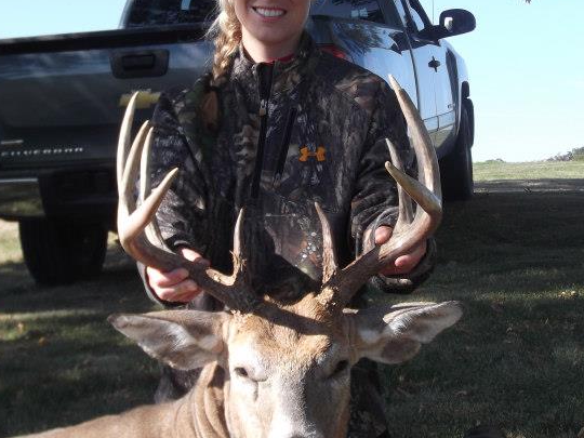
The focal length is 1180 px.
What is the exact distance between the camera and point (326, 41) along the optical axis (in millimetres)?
6996

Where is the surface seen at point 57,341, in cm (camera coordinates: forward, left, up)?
(776, 155, -81)

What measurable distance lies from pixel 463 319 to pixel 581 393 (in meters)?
1.55

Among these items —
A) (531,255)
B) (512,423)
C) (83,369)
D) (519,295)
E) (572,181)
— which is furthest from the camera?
(572,181)

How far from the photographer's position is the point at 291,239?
3.71 m

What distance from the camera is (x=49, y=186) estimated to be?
8.18 metres

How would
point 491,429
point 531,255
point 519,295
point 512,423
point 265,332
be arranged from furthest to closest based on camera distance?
point 531,255 → point 519,295 → point 512,423 → point 491,429 → point 265,332

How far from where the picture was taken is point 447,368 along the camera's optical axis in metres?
6.50

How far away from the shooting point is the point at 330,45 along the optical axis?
6986 mm

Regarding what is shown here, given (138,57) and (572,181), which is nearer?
(138,57)

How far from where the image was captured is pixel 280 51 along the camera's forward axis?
154 inches

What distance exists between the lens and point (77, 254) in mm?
10158

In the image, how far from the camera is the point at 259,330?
344 cm

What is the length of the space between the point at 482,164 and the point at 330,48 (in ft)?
62.8

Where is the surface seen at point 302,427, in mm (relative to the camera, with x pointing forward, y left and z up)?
(3226, -27, -569)

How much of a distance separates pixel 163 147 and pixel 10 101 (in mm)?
4662

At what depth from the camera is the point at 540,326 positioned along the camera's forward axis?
7.37 m

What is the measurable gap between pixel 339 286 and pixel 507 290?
513cm

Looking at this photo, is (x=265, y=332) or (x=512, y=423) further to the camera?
(x=512, y=423)

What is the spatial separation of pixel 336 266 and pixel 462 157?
8.58 metres

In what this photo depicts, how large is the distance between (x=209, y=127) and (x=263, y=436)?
109 cm

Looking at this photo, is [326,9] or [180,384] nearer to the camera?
[180,384]

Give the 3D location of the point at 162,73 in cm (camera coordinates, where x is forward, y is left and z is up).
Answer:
(788, 87, 98)
